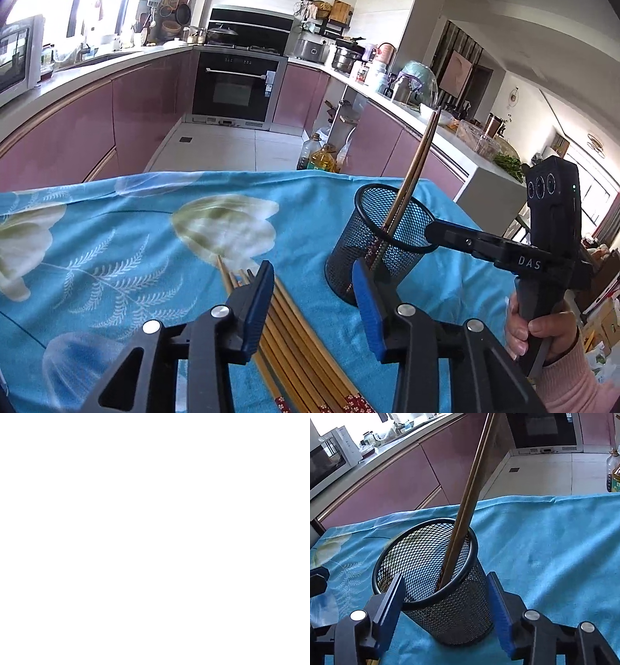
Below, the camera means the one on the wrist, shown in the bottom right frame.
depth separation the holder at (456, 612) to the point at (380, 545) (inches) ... 8.9
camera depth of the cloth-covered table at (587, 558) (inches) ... 7.6
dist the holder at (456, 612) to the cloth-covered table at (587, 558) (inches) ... 6.2
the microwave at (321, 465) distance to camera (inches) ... 28.9
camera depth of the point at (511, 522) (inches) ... 11.1
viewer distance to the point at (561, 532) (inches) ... 9.3
